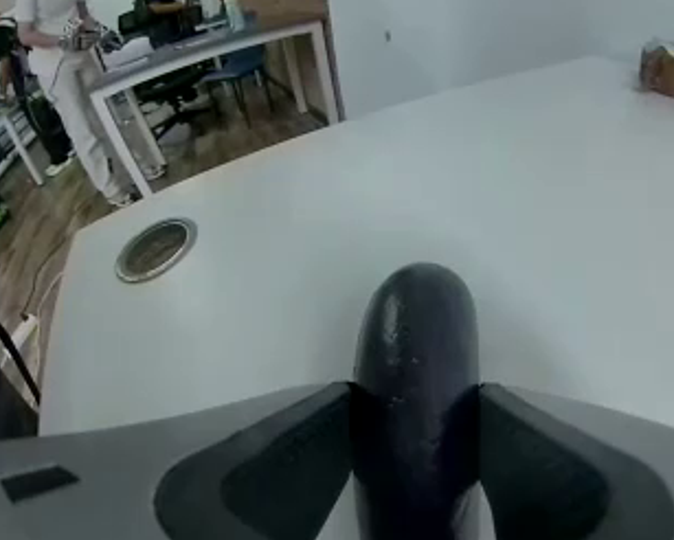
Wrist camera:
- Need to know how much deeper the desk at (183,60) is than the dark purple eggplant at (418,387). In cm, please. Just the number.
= 128.8
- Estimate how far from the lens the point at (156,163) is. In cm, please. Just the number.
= 227.5
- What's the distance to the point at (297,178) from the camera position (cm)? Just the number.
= 27.7
